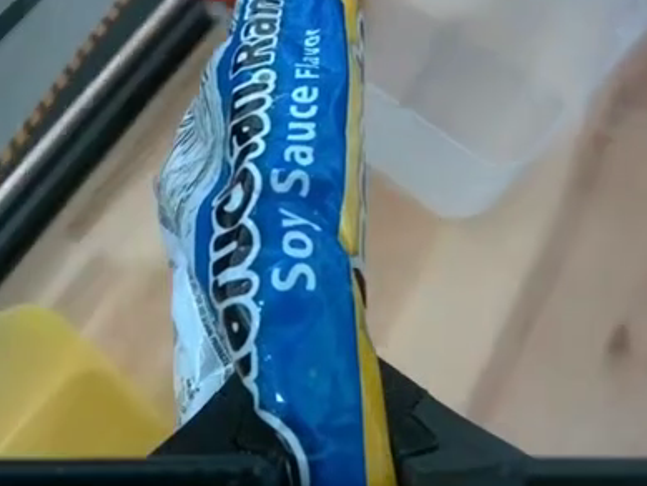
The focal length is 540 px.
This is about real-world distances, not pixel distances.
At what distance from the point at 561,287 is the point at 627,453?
0.250 ft

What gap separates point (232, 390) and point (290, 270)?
0.018 meters

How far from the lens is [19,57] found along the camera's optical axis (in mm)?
1165

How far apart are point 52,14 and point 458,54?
1.222m

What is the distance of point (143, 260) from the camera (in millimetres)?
271

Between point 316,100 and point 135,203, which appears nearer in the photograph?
point 316,100

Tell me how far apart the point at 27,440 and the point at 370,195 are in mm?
207

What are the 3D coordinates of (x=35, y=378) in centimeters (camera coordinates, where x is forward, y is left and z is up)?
(24.1, 13.8, -6.5)

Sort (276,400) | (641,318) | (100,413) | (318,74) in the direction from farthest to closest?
(641,318) → (100,413) → (318,74) → (276,400)

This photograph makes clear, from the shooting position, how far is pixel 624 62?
1.081 ft

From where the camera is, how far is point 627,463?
38 millimetres

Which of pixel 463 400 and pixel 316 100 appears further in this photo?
pixel 463 400

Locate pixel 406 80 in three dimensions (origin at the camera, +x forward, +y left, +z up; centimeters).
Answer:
(32.0, -4.7, 9.4)

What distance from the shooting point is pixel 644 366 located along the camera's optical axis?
25.9 cm

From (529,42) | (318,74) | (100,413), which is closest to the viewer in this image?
(318,74)

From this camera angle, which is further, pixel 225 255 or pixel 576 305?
pixel 576 305

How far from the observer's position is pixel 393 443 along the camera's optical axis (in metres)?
0.063

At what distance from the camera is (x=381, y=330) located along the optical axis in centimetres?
26.1

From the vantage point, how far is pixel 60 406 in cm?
24.0

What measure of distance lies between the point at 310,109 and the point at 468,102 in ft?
0.836

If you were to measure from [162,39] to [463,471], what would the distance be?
12.80 inches

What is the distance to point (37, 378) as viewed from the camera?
241 mm

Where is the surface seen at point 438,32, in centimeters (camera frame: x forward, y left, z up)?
(33.6, -6.7, 12.6)
